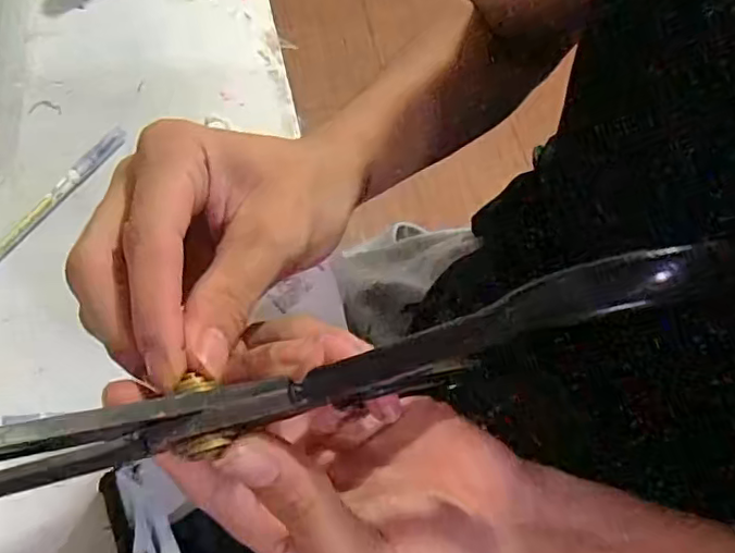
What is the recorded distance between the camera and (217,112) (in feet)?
1.524

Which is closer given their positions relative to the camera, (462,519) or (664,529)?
(462,519)

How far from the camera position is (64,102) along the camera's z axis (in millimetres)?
442

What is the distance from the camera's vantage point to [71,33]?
0.472 metres

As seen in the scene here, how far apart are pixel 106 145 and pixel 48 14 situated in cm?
15.2

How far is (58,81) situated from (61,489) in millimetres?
294

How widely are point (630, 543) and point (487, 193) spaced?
0.440 m

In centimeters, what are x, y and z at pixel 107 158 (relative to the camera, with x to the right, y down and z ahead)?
(-18.6, -8.4, 42.1)

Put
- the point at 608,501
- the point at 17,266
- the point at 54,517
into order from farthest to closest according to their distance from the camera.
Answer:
1. the point at 17,266
2. the point at 54,517
3. the point at 608,501

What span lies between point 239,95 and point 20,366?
251mm

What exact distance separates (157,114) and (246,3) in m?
0.136

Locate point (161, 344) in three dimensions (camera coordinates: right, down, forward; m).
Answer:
(-0.055, 0.018, 0.164)

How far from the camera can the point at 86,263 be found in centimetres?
18.3

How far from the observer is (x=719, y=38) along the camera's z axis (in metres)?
0.325

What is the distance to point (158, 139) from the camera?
0.199 m

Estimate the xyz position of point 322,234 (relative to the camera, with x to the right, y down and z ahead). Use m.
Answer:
(-0.017, -0.015, 0.223)

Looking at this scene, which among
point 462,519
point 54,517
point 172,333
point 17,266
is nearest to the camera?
point 172,333

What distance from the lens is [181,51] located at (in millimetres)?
479

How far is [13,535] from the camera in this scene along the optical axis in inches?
13.01

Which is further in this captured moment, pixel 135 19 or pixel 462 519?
pixel 135 19

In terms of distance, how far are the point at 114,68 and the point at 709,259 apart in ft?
1.344

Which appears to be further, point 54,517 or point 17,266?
point 17,266

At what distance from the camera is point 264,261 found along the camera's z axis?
0.649 feet
